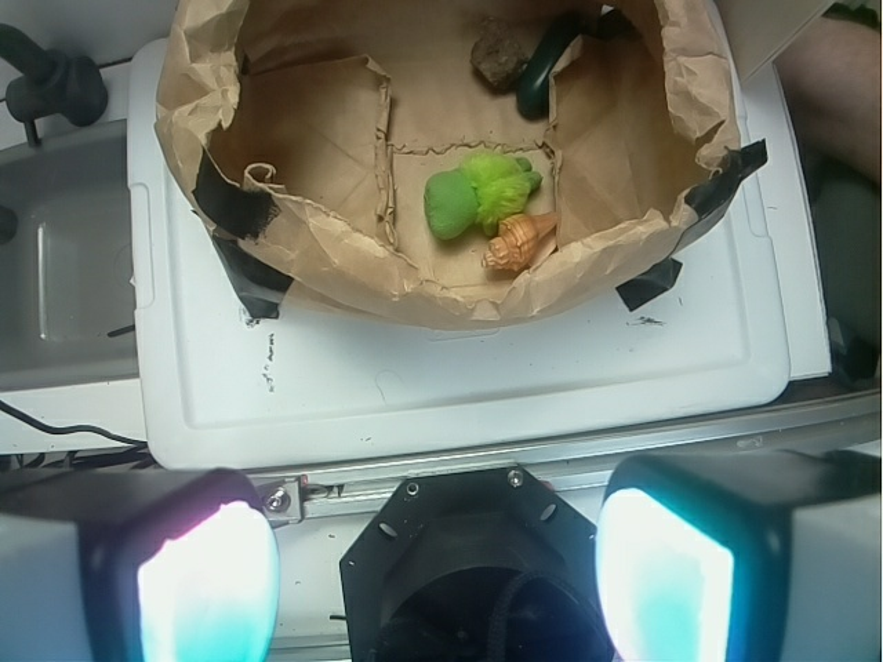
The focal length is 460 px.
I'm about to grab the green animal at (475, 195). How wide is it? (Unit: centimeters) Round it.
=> 4 centimeters
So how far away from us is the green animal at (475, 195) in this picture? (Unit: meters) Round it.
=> 0.26 meters
